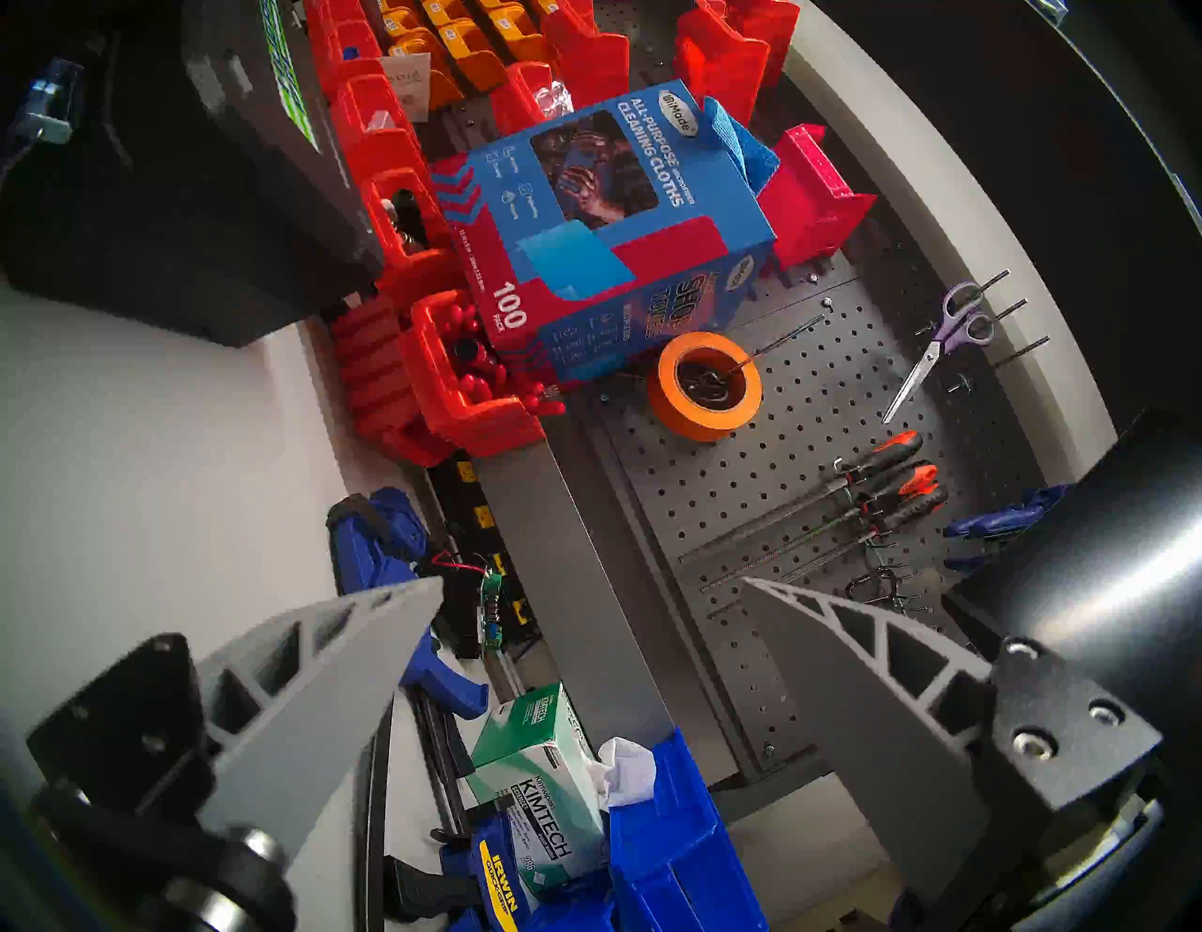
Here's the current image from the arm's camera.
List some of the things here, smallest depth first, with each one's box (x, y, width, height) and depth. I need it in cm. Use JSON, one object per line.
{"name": "green Kimtech wipes box", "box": [467, 683, 141, 212], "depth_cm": 31.9}
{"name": "blue plastic bin", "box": [610, 730, 159, 202], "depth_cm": 34.1}
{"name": "blue cleaning cloths box", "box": [432, 81, 343, 307], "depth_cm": 34.2}
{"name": "red plastic bin", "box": [361, 167, 91, 100], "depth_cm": 36.3}
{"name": "red plastic bin", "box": [398, 289, 147, 167], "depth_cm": 38.5}
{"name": "red plastic bin", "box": [331, 62, 101, 127], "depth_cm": 38.8}
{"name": "red plastic bin", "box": [314, 13, 68, 87], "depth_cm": 39.8}
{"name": "red plastic bin", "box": [330, 295, 125, 172], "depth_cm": 40.2}
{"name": "red plastic bin", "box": [491, 61, 63, 74], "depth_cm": 41.2}
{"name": "purple-handled scissors", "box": [882, 269, 127, 155], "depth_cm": 43.9}
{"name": "red plastic bin", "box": [757, 124, 119, 145], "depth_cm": 44.4}
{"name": "red plastic bin", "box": [673, 0, 97, 126], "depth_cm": 45.1}
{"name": "orange tape roll", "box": [647, 331, 116, 111], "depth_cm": 45.1}
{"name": "red plastic bin", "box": [541, 0, 89, 109], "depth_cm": 46.2}
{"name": "yellow plastic bin", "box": [489, 3, 61, 60], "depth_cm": 53.5}
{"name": "yellow plastic bin", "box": [439, 18, 66, 74], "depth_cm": 56.4}

